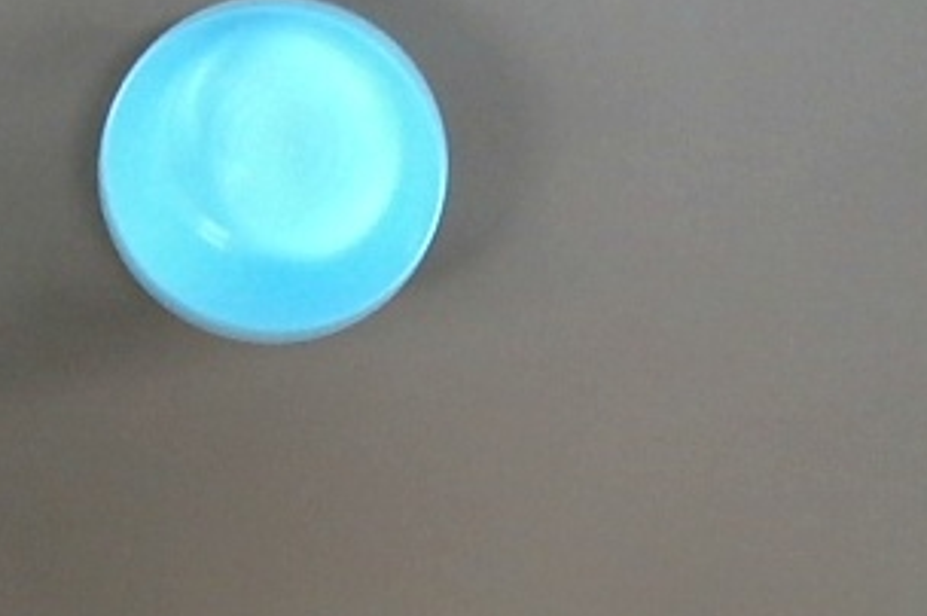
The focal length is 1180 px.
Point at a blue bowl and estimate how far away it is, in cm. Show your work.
Location: (272, 163)
Edge pixels: (99, 169), (449, 169)
Size in pixels = 449 - 99 = 350 px
Real size ≈ 12.7 cm
Depth = focal length * real size / size in pixels = 1180 * 12.7 / 350 = 42.8 cm
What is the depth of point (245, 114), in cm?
44.4
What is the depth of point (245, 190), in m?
0.454
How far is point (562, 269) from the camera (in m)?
0.468
